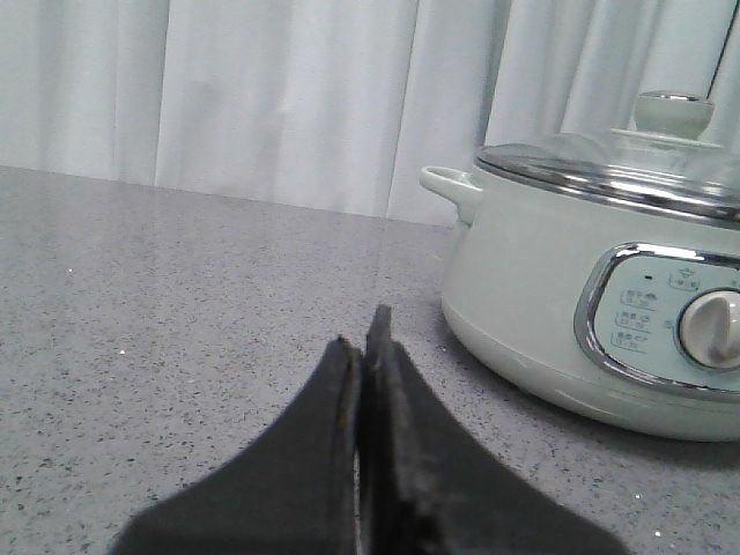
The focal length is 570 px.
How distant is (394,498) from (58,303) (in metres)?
0.387

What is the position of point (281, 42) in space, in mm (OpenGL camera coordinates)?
(-114, 267, -724)

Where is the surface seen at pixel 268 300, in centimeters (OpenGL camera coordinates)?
(-8.1, -3.8, -44.8)

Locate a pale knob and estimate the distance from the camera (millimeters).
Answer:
(674,112), 361 millimeters

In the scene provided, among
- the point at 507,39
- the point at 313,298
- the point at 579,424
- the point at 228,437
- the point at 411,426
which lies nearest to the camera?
the point at 411,426

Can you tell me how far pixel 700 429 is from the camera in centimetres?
30.4

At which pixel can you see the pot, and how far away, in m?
(555, 289), 0.312 m

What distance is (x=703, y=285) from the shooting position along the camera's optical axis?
0.277 metres

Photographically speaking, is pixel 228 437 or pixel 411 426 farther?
pixel 228 437

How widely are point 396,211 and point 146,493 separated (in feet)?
1.965

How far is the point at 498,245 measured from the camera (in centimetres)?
34.1

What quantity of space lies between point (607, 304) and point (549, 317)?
3.3 centimetres

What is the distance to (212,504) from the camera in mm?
59

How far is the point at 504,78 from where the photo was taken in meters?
0.732

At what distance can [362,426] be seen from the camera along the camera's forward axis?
109 mm

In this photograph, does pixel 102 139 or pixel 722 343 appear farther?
pixel 102 139

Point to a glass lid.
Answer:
[624, 162]

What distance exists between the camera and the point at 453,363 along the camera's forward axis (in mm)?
383

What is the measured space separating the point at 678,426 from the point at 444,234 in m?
0.466

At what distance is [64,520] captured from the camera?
21.4cm
